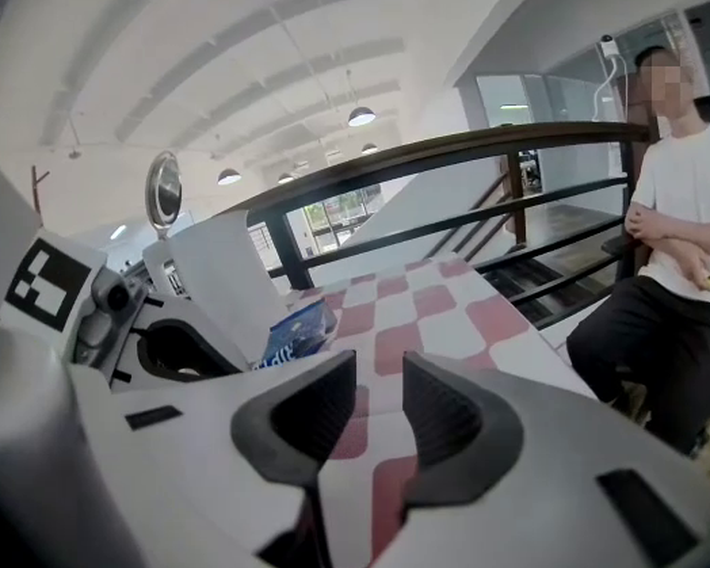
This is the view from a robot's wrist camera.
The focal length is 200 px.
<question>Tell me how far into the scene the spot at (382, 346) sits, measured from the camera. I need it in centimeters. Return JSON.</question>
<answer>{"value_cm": 27.6}</answer>
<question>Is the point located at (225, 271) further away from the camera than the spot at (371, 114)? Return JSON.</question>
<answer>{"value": false}</answer>
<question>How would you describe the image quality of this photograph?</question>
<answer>The image is somewhat soft and shows strong wide-angle distortion, with the person's face pixelated.</answer>
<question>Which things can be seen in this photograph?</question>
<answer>The view includes a red and white checked surface, a blue package, a dark railing, hanging lamps, a black and white square marker, a round shiny object and a person in a white shirt.</answer>
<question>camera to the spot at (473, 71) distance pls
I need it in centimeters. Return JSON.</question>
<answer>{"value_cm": 168.1}</answer>
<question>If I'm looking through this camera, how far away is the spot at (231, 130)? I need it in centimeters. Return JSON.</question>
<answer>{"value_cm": 366.5}</answer>
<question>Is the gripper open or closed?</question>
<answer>The gripper is open, with a visible gap between its two black fingers.</answer>
